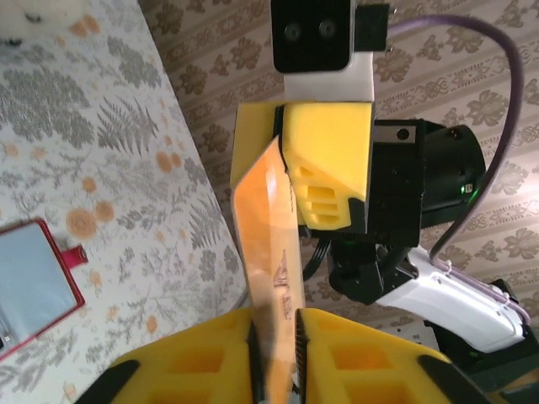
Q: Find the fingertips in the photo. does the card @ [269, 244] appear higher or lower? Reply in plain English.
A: In the photo, the card @ [269, 244] appears higher than the fingertips.
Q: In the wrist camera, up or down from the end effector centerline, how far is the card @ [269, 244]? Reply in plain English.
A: In the wrist view, the vertical jog that puts the tool tip in line with the card @ [269, 244] is 0.023 metres up.
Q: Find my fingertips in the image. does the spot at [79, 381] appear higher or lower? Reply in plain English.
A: The spot at [79, 381] is lower in the image.
